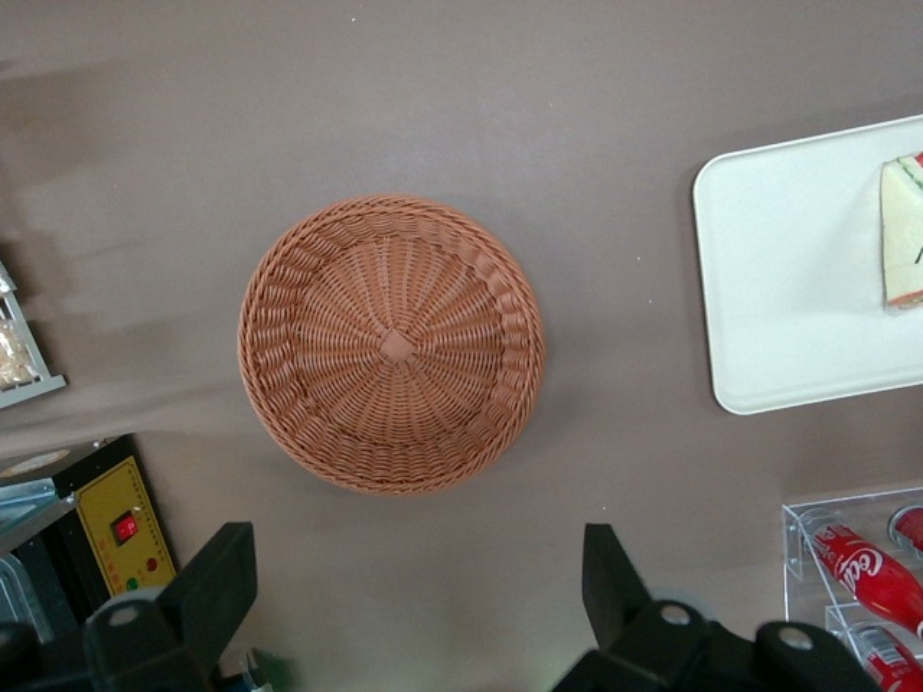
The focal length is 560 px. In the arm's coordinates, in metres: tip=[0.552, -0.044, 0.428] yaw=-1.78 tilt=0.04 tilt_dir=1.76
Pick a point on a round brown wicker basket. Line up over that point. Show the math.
Round brown wicker basket: at (390, 348)
Where the gripper would land: (466, 331)
Gap right in the picture ~ -0.078 m
Gap up in the picture ~ -0.018 m
Picture right, in the arm's axes = (cos(yaw), sin(yaw)) = (cos(-1.78), sin(-1.78)) = (-0.208, -0.978)
Picture up, in the arm's axes = (-sin(yaw), cos(yaw)) = (0.978, -0.208)
Move = gap right * picture right + gap up * picture up = -0.078 * (-0.208, -0.978) + (-0.018) * (0.978, -0.208) = (-0.001, 0.080) m
New position = tip + move = (0.552, -0.044) + (-0.001, 0.080) = (0.551, 0.036) m
Length of the move = sqrt((-0.001)**2 + 0.080**2) = 0.080 m
Lined up to begin with (within 0.02 m)? 0.080 >= 0.02, so no
